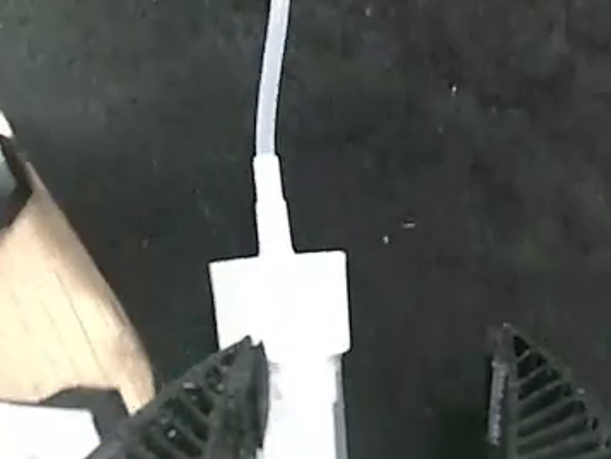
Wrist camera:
How far into the scene is pixel (21,89), counting from the camera (cm)? Tell me briefly. The estimated depth of pixel (21,89) from the camera is 16.1 cm.
What is the distance between the camera and pixel (290,319) (cm)? Tell me briefly. Looking through the camera, pixel (290,319) is about 13.4 cm away.
Work out how far pixel (164,140) is from the camera's viewpoint. Report lengths in cm. Tell me briefly. The depth of pixel (164,140) is 15.5 cm.
